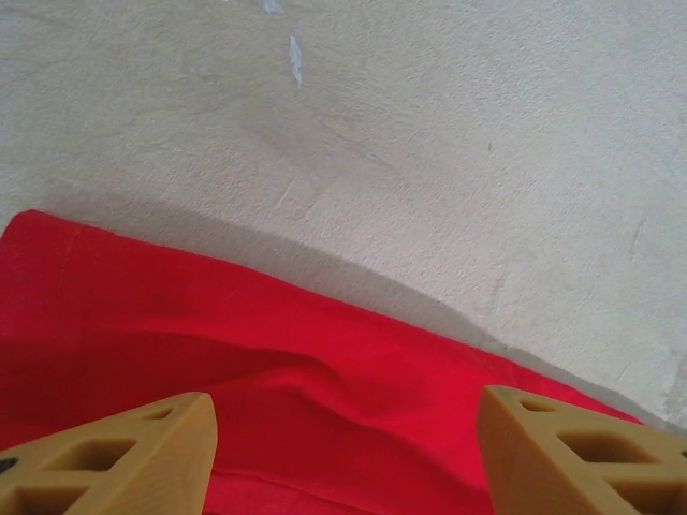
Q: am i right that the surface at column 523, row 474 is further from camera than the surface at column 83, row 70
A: No.
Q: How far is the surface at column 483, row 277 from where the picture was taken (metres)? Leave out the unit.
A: 0.163
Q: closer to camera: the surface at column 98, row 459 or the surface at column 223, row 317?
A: surface at column 98, row 459
